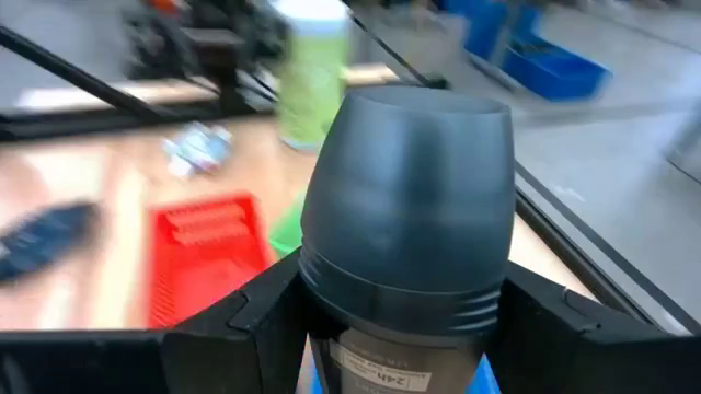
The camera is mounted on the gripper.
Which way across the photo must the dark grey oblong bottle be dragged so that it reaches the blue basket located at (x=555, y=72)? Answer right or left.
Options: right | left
right

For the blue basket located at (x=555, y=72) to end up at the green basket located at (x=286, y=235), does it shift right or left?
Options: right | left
left

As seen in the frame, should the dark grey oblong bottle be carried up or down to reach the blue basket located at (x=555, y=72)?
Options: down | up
up

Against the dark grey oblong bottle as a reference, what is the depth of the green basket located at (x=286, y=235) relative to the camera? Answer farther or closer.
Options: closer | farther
farther

